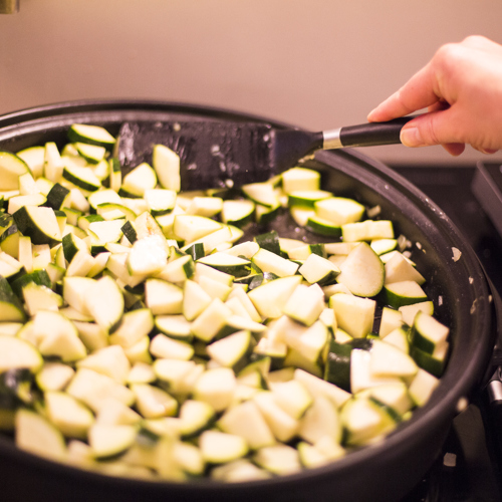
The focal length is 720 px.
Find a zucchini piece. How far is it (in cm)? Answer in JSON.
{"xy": [97, 390], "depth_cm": 43.9}
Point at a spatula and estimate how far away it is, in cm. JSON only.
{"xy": [240, 147], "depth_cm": 61.2}
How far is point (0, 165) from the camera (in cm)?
56.2
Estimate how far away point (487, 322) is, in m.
0.475
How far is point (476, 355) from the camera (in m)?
0.453
